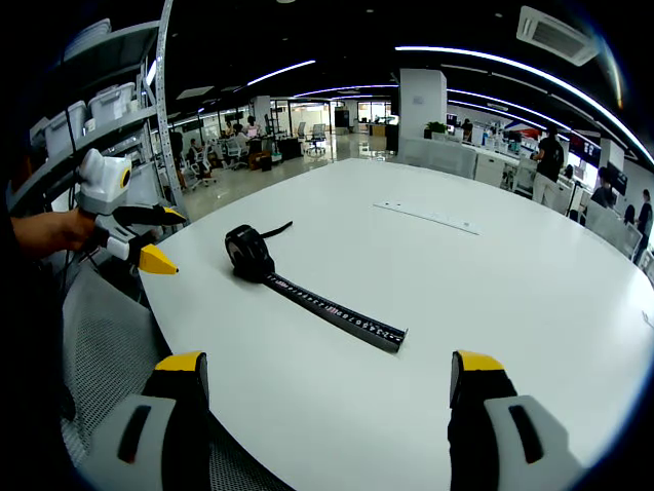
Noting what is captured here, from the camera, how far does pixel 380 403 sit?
6.96 inches

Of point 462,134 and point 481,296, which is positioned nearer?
point 481,296

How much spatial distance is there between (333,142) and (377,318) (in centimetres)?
596.2

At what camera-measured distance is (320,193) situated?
27.24 inches

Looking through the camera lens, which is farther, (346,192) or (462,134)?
(462,134)

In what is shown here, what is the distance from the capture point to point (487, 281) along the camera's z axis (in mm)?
307

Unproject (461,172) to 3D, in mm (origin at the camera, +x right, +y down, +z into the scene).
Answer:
(680, -381, 906)

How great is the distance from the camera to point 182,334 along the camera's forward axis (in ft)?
0.84

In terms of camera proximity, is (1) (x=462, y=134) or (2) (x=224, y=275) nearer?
(2) (x=224, y=275)

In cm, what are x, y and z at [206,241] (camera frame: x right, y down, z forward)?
(-30.1, -1.1, 48.5)

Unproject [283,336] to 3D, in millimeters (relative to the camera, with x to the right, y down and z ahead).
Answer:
(-57, 118, 261)

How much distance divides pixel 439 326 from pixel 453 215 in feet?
1.28

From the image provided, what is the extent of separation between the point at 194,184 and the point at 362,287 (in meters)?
4.52

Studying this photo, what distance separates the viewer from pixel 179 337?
0.25 m

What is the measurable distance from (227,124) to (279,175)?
341.0cm

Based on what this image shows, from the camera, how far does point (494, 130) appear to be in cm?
390.5

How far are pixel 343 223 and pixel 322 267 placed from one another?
0.17 metres

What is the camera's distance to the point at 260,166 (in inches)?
174.15

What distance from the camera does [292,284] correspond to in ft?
1.10

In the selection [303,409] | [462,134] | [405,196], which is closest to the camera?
[303,409]

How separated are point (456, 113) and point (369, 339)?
6985 millimetres

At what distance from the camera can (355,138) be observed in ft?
17.97

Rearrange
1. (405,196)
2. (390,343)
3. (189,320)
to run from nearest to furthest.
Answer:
(390,343) → (189,320) → (405,196)
